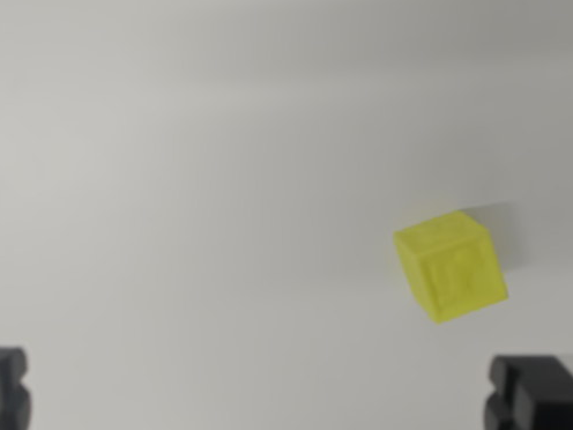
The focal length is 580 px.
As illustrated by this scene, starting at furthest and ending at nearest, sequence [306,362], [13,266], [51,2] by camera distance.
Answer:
1. [306,362]
2. [13,266]
3. [51,2]

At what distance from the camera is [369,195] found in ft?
1.46

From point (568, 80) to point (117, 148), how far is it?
1.089 ft

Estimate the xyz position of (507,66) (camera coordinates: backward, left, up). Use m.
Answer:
(-0.429, -0.159, 0.107)

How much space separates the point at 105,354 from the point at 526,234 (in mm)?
342

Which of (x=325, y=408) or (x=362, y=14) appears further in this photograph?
(x=325, y=408)

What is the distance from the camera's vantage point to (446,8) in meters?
0.42

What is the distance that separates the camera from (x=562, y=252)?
46.7 centimetres

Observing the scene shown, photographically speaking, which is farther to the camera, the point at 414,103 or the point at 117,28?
the point at 414,103

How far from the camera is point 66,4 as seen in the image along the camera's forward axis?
0.40 meters

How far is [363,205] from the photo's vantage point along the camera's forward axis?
17.59 inches

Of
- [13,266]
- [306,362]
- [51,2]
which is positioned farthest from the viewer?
[306,362]

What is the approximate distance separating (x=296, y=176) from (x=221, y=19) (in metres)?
0.12

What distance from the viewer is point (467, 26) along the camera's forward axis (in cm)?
42.1

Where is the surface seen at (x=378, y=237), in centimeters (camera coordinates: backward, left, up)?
(-45.4, -7.1, -1.7)

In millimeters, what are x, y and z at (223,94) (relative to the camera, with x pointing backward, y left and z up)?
(-420, 45, 87)

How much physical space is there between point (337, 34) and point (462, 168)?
0.448ft

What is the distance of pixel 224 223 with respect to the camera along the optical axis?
443 millimetres

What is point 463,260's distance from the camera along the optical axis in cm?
41.1

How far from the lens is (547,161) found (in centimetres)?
44.8

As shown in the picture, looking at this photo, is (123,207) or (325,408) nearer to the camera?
(123,207)

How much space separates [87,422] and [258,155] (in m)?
0.26

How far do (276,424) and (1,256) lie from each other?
256mm
